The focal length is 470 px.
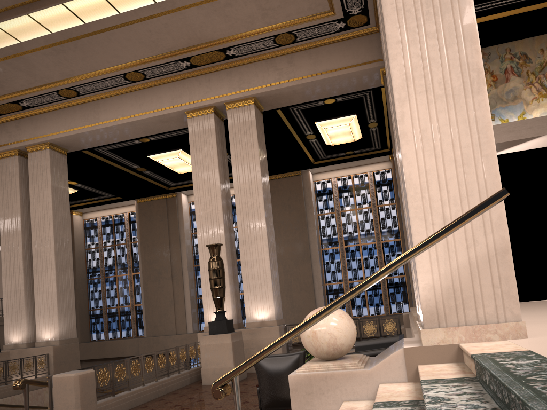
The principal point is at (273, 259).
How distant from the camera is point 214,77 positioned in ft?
37.0

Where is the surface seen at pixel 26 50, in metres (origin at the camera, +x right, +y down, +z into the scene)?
(-5.26, -4.44, 10.03)

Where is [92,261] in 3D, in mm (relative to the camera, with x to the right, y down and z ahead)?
(-7927, 102, 20572)

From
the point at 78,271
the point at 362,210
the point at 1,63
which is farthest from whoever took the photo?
the point at 78,271

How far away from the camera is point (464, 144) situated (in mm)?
3676

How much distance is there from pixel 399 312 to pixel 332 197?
495 centimetres

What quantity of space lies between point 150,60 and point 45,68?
2.42m

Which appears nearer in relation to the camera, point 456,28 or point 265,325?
point 456,28

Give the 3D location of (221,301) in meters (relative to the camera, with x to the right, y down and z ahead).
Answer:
(-1.05, 0.86, 9.58)

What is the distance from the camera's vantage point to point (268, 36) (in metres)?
10.2

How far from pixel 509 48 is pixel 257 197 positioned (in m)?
6.15

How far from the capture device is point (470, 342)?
3.54 m

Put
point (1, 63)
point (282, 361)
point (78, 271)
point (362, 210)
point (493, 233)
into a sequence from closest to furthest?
1. point (493, 233)
2. point (282, 361)
3. point (1, 63)
4. point (362, 210)
5. point (78, 271)

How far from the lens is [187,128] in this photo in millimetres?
12630

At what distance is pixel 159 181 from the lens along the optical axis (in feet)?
58.3

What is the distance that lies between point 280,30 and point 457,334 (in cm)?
858

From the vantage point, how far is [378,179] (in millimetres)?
17530

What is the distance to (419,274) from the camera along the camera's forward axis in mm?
3696

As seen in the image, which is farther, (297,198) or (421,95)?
(297,198)

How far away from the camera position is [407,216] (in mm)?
4142

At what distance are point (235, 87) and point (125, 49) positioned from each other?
254 cm

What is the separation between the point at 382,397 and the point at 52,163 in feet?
39.8
